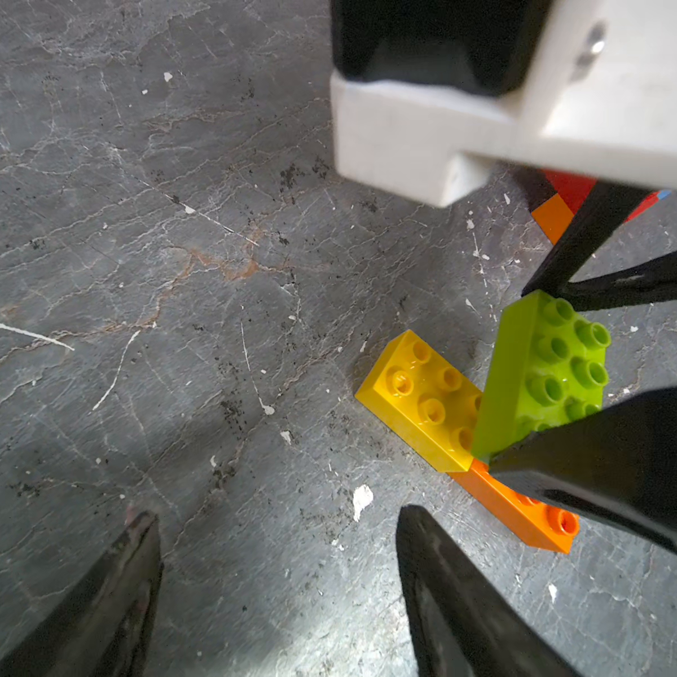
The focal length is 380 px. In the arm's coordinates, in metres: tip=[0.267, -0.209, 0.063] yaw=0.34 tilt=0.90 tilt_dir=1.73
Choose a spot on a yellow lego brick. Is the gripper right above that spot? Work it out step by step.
Yellow lego brick: at (417, 393)
Going straight down, the gripper lands at: (253, 525)
Offset right in the image ≈ 0.063 m
Offset up in the image ≈ 0.044 m
Image right, in the arm's axes = (cos(yaw), sin(yaw)) = (cos(0.34), sin(0.34)) = (0.943, 0.333)
Image up, in the arm's axes = (-sin(yaw), cos(yaw)) = (-0.333, 0.943)
Move = offset right * image right + offset up * image up = 0.063 * (0.943, 0.333) + 0.044 * (-0.333, 0.943) = (0.045, 0.062) m
Target = tip + move = (0.267, -0.209) + (0.045, 0.062) = (0.312, -0.147) m
Distance to move = sqrt(0.045^2 + 0.062^2) = 0.077 m
Lined up (within 0.02 m)? 0.077 >= 0.02, so no
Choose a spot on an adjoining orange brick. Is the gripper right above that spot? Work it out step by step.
Adjoining orange brick: at (545, 525)
Going straight down, the gripper lands at: (253, 525)
Offset right in the image ≈ 0.114 m
Offset up in the image ≈ -0.002 m
Image right, in the arm's axes = (cos(yaw), sin(yaw)) = (cos(0.34), sin(0.34)) = (0.943, 0.333)
Image up, in the arm's axes = (-sin(yaw), cos(yaw)) = (-0.333, 0.943)
Move = offset right * image right + offset up * image up = 0.114 * (0.943, 0.333) + (-0.002) * (-0.333, 0.943) = (0.108, 0.036) m
Target = tip + move = (0.267, -0.209) + (0.108, 0.036) = (0.375, -0.173) m
Distance to move = sqrt(0.108^2 + 0.036^2) = 0.114 m
Lined up (within 0.02 m)? 0.114 >= 0.02, so no
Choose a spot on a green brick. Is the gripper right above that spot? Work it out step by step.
Green brick: at (549, 374)
Going straight down, the gripper lands at: (253, 525)
Offset right in the image ≈ 0.096 m
Offset up in the image ≈ 0.044 m
Image right, in the arm's axes = (cos(yaw), sin(yaw)) = (cos(0.34), sin(0.34)) = (0.943, 0.333)
Image up, in the arm's axes = (-sin(yaw), cos(yaw)) = (-0.333, 0.943)
Move = offset right * image right + offset up * image up = 0.096 * (0.943, 0.333) + 0.044 * (-0.333, 0.943) = (0.076, 0.073) m
Target = tip + move = (0.267, -0.209) + (0.076, 0.073) = (0.343, -0.136) m
Distance to move = sqrt(0.076^2 + 0.073^2) = 0.105 m
Lined up (within 0.02 m)? 0.105 >= 0.02, so no
